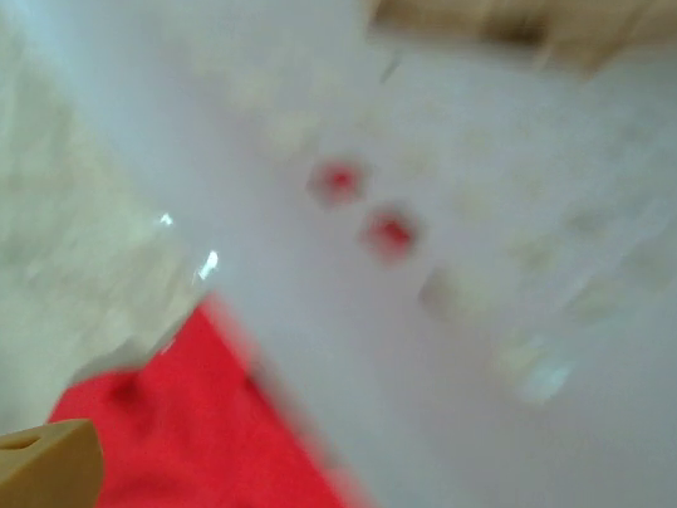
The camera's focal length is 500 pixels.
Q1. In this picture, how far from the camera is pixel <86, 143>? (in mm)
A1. 330 mm from the camera.

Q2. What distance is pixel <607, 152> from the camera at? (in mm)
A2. It's roughly 144 mm from the lens.

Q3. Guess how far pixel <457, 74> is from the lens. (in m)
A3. Around 0.166 m.

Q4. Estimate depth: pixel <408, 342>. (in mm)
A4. Looks like 204 mm.

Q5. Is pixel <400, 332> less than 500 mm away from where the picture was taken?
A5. Yes

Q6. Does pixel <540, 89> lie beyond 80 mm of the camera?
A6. Yes

